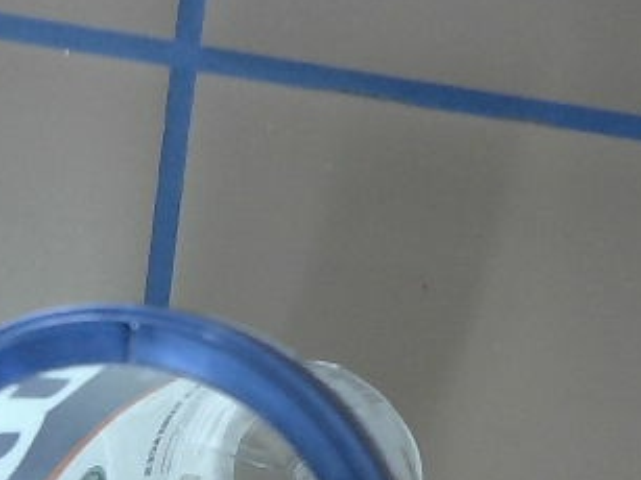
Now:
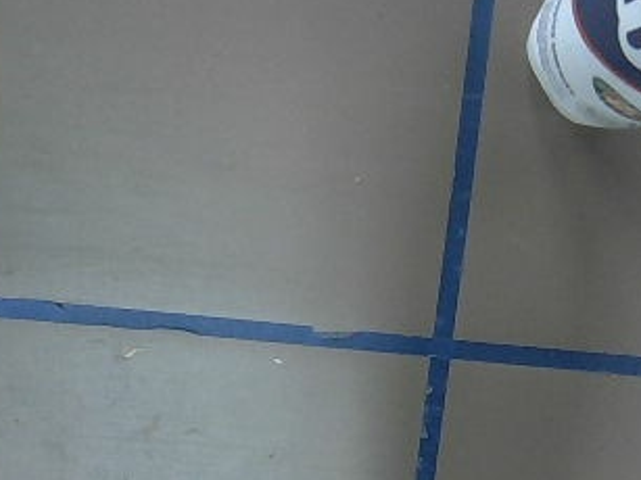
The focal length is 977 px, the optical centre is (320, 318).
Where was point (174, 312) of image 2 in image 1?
out of view
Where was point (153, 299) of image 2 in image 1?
out of view
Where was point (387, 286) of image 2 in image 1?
out of view
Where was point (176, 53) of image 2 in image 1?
out of view
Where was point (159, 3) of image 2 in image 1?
out of view
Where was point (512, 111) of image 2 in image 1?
hidden
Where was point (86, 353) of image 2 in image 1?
out of view
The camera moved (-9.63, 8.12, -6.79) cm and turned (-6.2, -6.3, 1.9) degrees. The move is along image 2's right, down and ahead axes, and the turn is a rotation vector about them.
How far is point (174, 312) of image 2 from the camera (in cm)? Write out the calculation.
Match in image 1: out of view, so can't triangulate
Depth by eye ≈ 48.0 cm
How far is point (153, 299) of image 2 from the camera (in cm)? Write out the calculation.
Match in image 1: out of view, so can't triangulate
Depth by eye ≈ 47.9 cm
